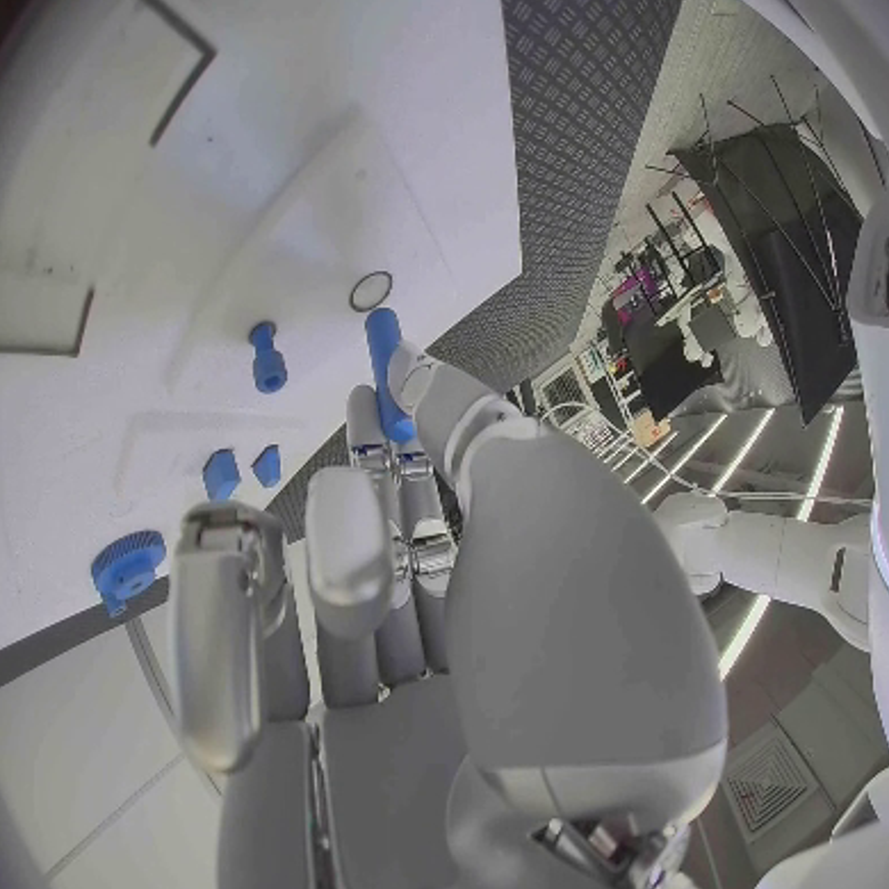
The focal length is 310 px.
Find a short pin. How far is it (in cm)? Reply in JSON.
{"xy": [270, 354], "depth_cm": 10.0}
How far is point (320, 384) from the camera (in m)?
0.168
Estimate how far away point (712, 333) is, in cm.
188.0
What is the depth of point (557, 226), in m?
0.187
